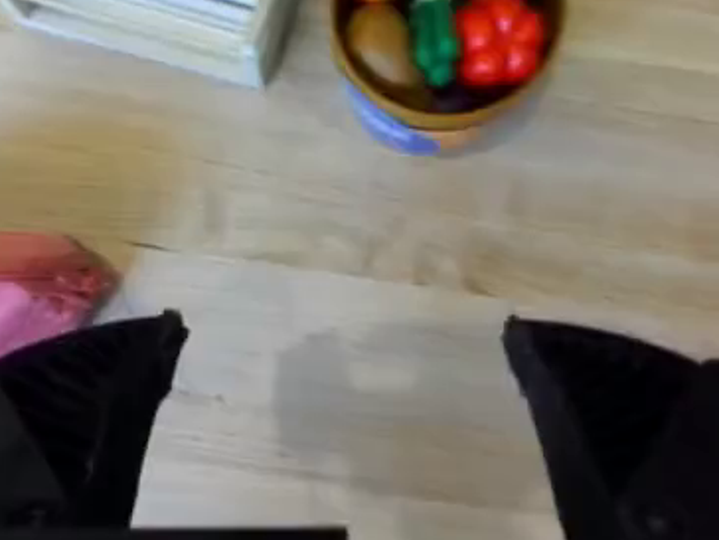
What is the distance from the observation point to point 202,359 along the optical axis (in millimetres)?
478

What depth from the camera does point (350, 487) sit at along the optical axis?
47.2 centimetres

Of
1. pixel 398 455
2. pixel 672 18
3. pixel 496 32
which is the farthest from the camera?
pixel 672 18

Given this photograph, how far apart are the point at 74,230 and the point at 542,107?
336 millimetres

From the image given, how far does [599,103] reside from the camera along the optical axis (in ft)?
1.69

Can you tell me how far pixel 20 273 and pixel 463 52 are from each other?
0.945ft

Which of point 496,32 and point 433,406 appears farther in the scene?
point 433,406

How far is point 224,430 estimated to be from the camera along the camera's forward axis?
1.552 ft

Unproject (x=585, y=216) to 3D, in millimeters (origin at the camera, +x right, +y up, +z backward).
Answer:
(155, 37, -502)

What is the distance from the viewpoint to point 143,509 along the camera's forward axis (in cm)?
46.6

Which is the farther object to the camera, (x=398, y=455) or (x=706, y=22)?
(x=706, y=22)

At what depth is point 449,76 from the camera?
0.43 m

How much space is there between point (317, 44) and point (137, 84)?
12.9cm

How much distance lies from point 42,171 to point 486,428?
0.35m

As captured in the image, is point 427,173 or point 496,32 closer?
point 496,32

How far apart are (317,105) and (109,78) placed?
0.15 meters

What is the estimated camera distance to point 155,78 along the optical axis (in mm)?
502

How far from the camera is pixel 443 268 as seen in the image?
0.49 m

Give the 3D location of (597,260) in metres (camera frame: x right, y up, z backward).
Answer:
(0.162, 0.007, -0.498)

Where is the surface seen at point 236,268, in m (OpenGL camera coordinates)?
(-0.084, 0.001, -0.487)

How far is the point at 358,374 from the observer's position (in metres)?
0.48

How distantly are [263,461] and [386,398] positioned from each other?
90mm

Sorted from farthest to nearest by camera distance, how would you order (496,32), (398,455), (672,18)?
1. (672,18)
2. (398,455)
3. (496,32)
